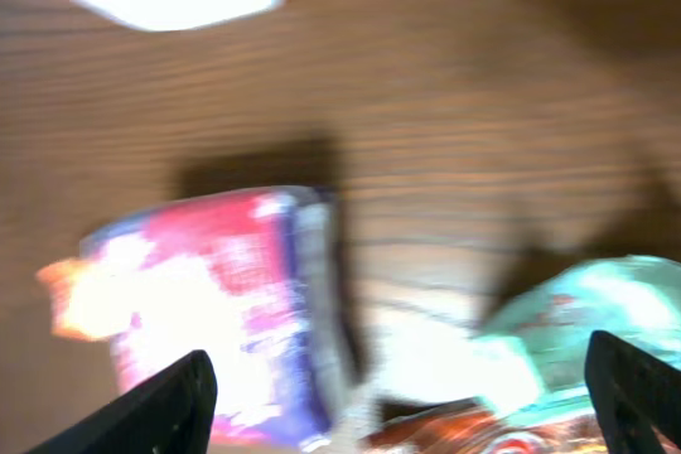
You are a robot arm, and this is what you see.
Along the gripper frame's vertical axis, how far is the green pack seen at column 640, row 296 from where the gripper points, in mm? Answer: Down: 26 mm.
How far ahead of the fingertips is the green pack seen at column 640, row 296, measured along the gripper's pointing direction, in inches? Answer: 2.8 in.
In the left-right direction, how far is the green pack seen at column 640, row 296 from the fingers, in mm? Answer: Right: 104 mm.
